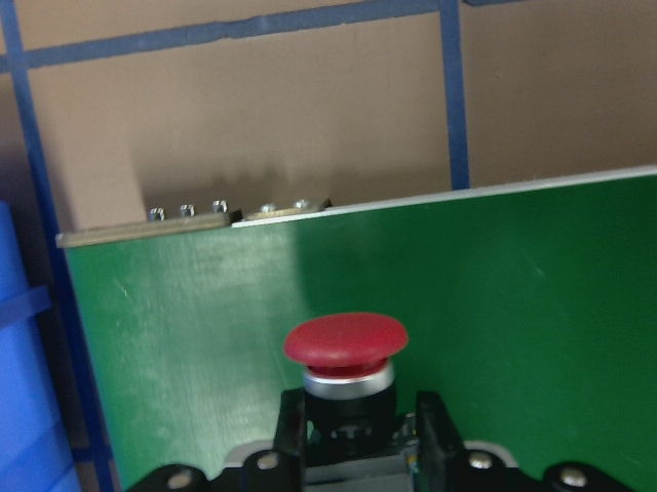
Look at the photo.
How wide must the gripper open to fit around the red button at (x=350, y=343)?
roughly 3.9 cm
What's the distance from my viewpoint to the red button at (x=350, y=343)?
roughly 14.8 cm
